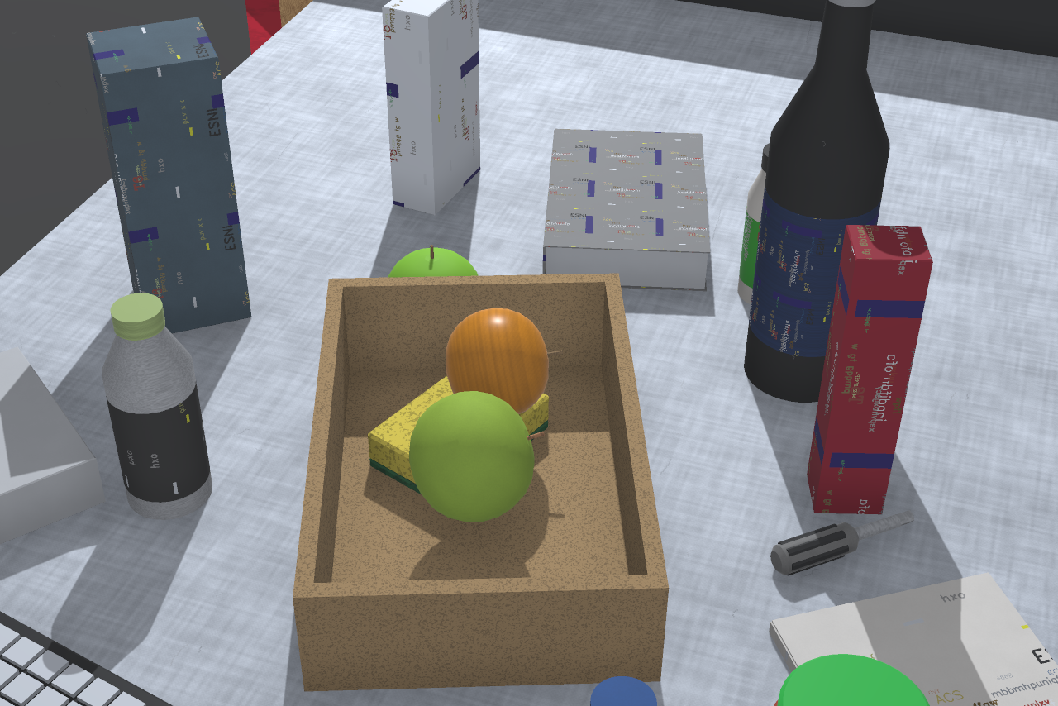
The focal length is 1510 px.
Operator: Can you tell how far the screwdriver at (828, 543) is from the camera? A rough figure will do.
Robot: 0.91 meters
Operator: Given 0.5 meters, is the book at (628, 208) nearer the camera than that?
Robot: No
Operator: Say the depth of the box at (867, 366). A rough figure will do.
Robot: 0.89 meters
